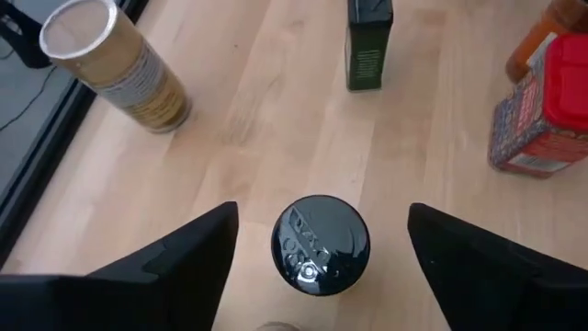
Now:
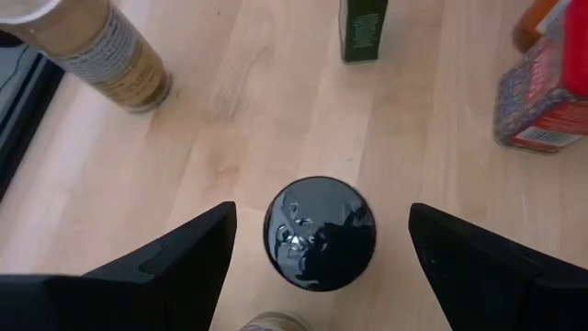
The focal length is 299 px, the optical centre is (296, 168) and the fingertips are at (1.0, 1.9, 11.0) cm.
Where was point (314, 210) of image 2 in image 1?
[317, 226]
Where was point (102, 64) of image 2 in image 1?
[133, 91]
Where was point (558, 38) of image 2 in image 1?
[541, 74]
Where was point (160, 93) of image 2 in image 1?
[180, 116]
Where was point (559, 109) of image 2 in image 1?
[544, 139]
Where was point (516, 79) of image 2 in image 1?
[508, 108]
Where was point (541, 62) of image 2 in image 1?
[528, 95]
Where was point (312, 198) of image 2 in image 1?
[316, 215]
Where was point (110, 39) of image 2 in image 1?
[142, 69]
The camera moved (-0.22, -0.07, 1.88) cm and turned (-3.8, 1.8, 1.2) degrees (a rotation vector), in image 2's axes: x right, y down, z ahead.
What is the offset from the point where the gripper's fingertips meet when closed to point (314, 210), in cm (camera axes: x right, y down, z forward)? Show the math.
In image 1: (317, 226)
Lens distortion: small
Without the rotation = (317, 226) rotated by (3.8, -1.8, -1.2) degrees = (308, 205)
Shift in x = 308 − 314 = -6 px, too small to triangulate
Depth by eye ≈ 11.1 cm
Right of the camera = (x − centre x) × depth / focal length = (314 − 296) × 11.1 / 299 = 0.7 cm
Down from the camera = (y − centre y) × depth / focal length = (210 − 168) × 11.1 / 299 = 1.6 cm
Offset = (right, down, depth) − fingertips = (0.7, 1.6, 11.1) − (1.0, 1.9, 11.0) = (-0.3, -0.3, 0.1) cm
Between the fingers? yes
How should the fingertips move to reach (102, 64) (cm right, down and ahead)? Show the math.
In image 1: (133, 91)
Lens distortion: small, but the shift is too small to rely on once the turn is undone
Depth by eye ≈ 20.7 cm
Right of the camera ≈ -13.6 cm
Down from the camera ≈ -7.3 cm
Offset = (right, down, depth) − fingertips = (-13.6, -7.3, 20.7) − (1.0, 1.9, 11.0) = (-14.6, -9.2, 9.7) cm
Between the fingers? no
